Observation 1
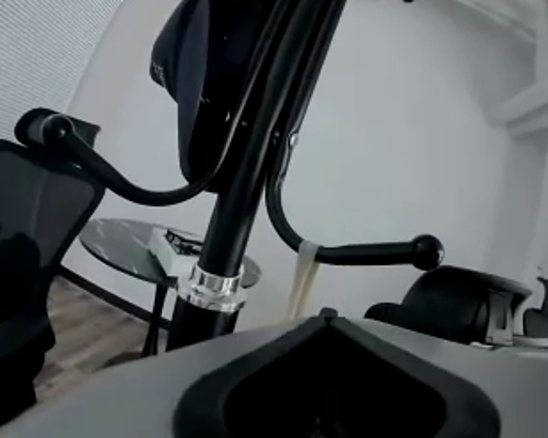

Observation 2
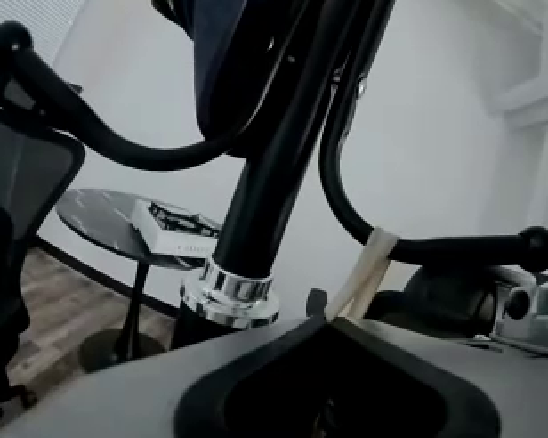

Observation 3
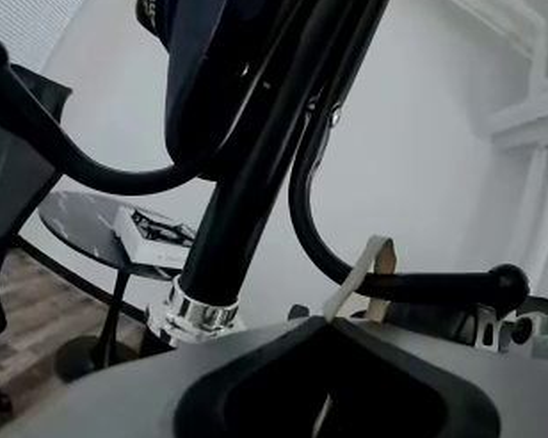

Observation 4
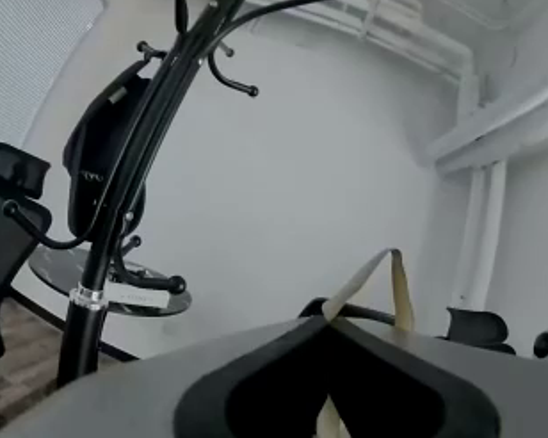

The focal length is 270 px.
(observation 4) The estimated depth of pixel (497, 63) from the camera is 5 ft.
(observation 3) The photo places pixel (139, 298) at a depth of 5 ft.
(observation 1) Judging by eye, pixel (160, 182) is 6 ft from the camera.
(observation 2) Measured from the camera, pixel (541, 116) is 3 ft away.
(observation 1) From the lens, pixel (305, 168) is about 5 ft away.
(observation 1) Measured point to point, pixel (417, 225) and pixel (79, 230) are 5 ft apart.
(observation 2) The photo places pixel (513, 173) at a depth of 5 ft.
